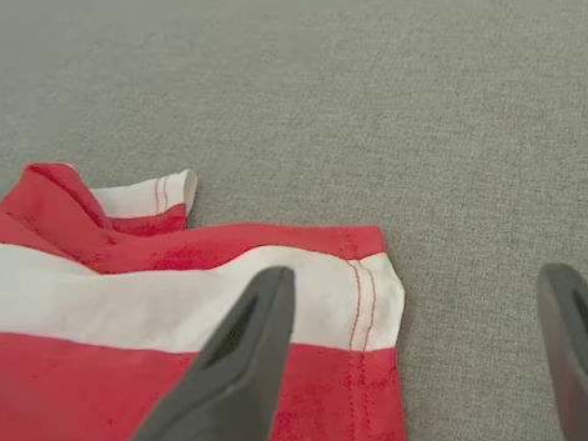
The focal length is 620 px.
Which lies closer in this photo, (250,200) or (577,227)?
(577,227)

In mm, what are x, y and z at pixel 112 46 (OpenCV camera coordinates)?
(-108, -107, 411)

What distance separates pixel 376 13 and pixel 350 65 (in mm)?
57

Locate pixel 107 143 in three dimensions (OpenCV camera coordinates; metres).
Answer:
(-0.092, -0.039, 0.339)

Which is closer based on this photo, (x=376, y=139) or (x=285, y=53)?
(x=376, y=139)

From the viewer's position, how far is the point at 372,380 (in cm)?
19.8

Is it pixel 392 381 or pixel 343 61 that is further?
pixel 343 61

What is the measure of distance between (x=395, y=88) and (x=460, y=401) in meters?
0.164

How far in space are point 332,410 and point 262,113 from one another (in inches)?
6.75

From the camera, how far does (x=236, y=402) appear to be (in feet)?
0.274

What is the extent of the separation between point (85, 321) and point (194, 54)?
8.42 inches

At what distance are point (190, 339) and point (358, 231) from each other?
0.075m

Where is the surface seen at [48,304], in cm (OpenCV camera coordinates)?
(-7.3, 2.6, 20.8)

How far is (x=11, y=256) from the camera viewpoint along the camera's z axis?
22.4cm

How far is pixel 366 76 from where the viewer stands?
0.314 meters

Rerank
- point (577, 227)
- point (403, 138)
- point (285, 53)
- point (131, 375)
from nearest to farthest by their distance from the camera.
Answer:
point (131, 375) < point (577, 227) < point (403, 138) < point (285, 53)

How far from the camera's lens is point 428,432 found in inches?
7.65

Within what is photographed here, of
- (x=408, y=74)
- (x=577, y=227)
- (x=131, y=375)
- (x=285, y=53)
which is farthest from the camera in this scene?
(x=285, y=53)

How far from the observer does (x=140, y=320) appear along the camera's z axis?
20.2 cm

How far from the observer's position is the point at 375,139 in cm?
28.0

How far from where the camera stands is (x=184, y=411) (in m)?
0.080

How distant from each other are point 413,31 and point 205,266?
0.617 feet

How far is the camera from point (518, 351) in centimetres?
19.8
